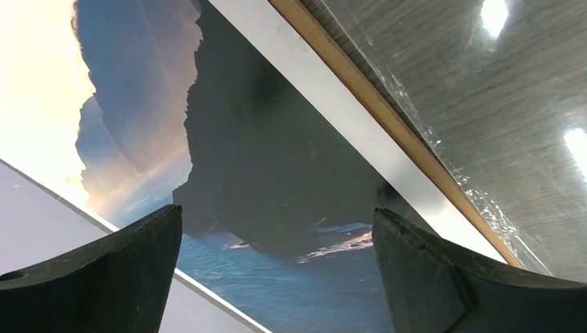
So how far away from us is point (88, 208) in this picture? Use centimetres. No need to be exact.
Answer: about 30 cm
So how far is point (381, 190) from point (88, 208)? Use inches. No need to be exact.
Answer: about 11 in
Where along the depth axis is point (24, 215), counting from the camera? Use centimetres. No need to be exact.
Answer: about 39 cm
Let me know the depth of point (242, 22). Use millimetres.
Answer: about 113 mm
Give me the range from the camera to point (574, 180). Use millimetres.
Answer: about 116 mm
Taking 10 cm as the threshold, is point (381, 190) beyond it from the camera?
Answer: yes
